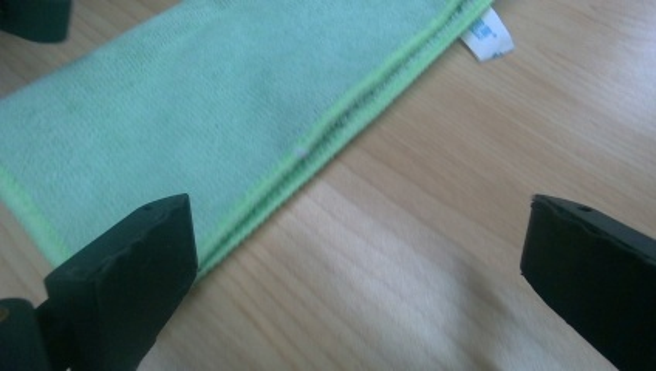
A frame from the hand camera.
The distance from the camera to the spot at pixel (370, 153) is 0.139 m.
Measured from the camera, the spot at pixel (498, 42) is 0.164 m away.
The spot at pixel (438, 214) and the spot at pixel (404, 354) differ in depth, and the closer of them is the spot at pixel (404, 354).
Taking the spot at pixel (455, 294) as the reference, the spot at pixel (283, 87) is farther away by 0.041 m.
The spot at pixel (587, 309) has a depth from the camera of 0.069 m.
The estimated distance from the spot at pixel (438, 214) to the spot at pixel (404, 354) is 0.050 m.
